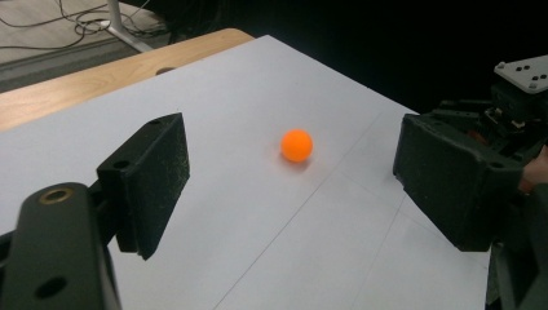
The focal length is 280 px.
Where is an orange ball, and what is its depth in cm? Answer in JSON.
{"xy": [295, 144], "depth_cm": 33.9}
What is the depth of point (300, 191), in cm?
33.2
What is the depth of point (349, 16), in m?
1.090
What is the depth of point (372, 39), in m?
1.028
